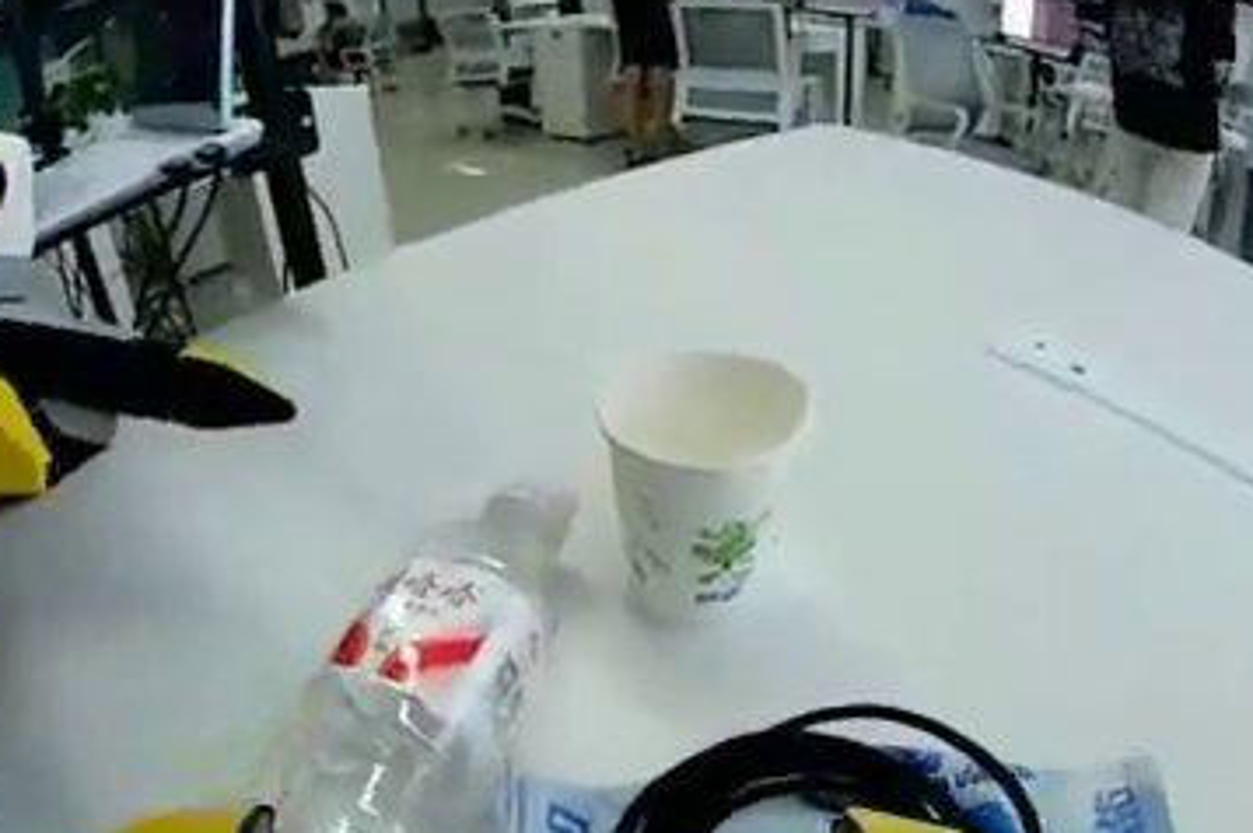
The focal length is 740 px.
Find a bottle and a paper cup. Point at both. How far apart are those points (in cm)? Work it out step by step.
Bottle: at (393, 736), depth ≈ 18.4 cm
Paper cup: at (698, 428), depth ≈ 23.3 cm
Gap across the image ≈ 12.3 cm
Depth gap = 23.3 - 18.4 = 4.9 cm
Straight-line distance = √(gap across the image² + depth gap²) = √(12.3² + 4.9²) = 13.2 cm
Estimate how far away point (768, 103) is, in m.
2.335
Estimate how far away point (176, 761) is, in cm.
23.3
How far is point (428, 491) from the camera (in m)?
0.341
